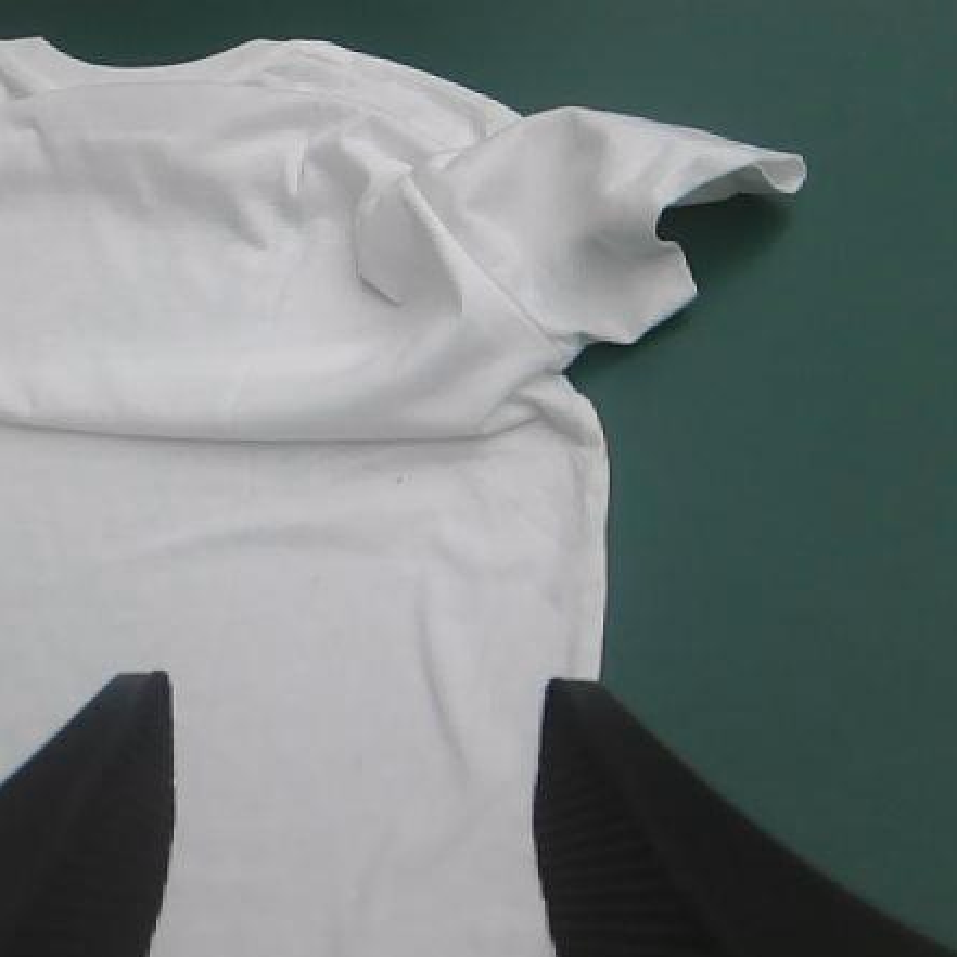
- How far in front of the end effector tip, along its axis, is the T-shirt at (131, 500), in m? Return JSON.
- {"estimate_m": 0.351}
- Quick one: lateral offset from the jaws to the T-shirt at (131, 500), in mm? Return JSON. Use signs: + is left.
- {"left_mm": 100}
